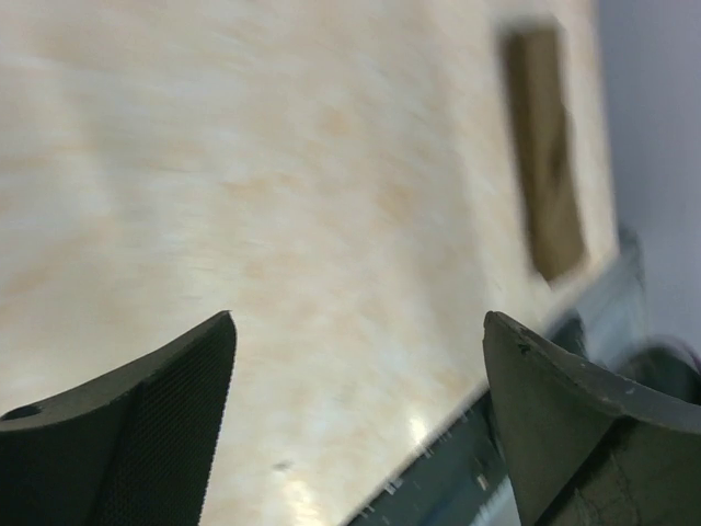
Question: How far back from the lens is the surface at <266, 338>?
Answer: Around 0.295 m.

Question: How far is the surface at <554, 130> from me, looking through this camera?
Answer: It's roughly 0.461 m from the lens.

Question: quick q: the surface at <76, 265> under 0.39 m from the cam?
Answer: Yes

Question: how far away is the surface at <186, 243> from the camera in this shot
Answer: Roughly 0.259 m from the viewpoint.

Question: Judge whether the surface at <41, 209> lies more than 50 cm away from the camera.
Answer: No

